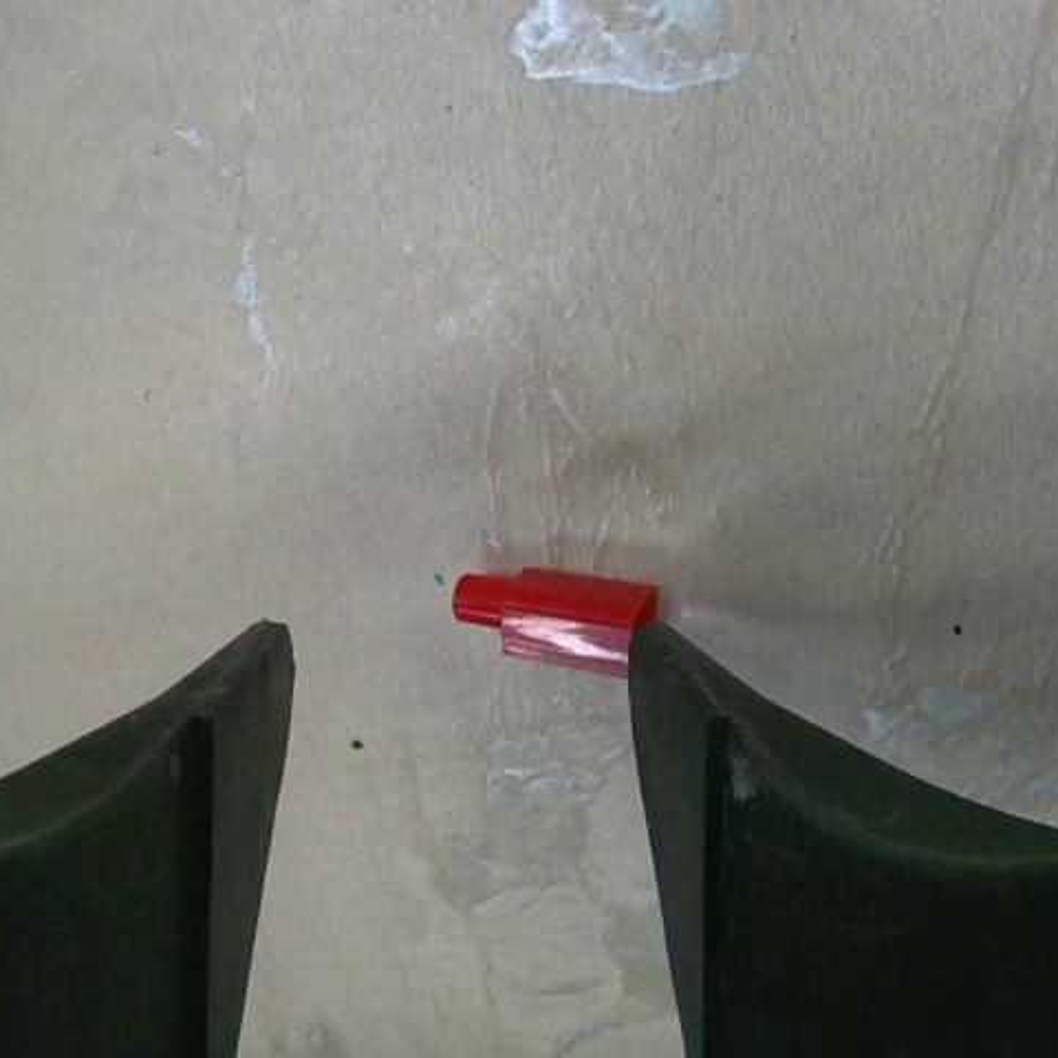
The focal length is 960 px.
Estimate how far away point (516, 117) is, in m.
0.141
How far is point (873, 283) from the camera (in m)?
0.128
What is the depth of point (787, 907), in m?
0.076
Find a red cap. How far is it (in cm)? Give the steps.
Position in the image: (565, 616)
Edge pixels: (546, 660), (559, 571)
Apparent size = √((559 - 546)² + (660 - 571)²) = 90 px
True size ≈ 1.5 cm
Depth = focal length · true size / apparent size = 960 · 1.5 / 90 = 16.0 cm
